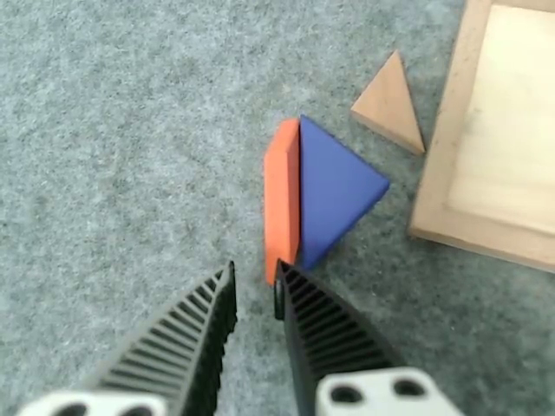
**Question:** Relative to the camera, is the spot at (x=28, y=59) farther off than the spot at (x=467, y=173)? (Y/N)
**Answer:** Y

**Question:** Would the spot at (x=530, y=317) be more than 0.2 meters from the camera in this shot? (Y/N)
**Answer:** N

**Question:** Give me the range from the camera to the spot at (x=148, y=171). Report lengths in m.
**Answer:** 0.174

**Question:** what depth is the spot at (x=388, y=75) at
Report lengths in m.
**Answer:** 0.157

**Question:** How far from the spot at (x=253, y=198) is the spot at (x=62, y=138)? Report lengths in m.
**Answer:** 0.098

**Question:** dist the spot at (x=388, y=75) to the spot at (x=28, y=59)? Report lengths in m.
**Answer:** 0.188

